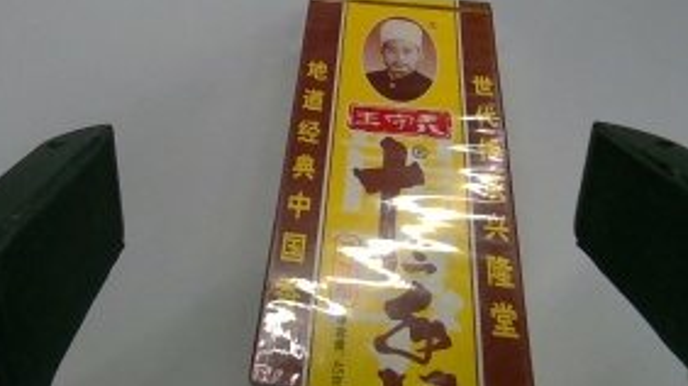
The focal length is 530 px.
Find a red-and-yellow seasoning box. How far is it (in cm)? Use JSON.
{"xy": [391, 318], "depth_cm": 11.4}
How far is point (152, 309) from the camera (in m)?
0.14
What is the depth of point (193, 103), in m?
0.18
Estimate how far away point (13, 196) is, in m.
0.07
